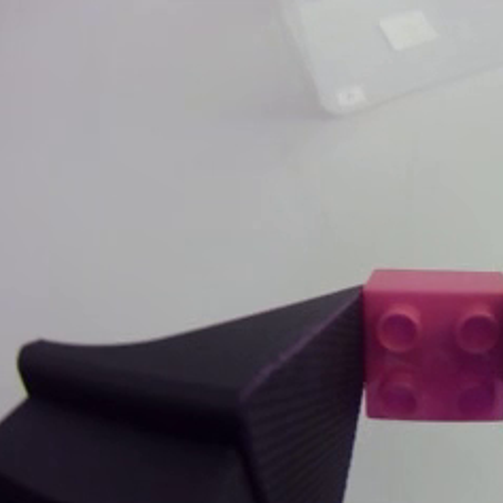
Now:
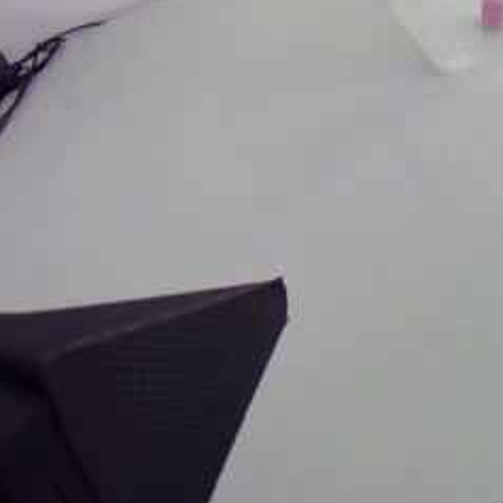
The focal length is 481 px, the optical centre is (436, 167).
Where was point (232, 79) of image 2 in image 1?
[94, 96]
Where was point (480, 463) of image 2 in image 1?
out of view
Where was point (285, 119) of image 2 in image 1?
[145, 166]
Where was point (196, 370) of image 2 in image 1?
on the gripper
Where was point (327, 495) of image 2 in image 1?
out of view
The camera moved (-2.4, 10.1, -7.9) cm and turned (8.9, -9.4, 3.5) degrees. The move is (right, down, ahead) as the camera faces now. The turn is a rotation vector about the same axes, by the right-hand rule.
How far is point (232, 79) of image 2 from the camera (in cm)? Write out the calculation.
Same point in image 1: (94, 96)
Lens distortion: too large to triangulate
Depth by eye: about 45.7 cm
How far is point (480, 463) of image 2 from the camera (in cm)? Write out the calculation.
Same point in image 1: out of view, so can't triangulate
Depth by eye: about 21.9 cm
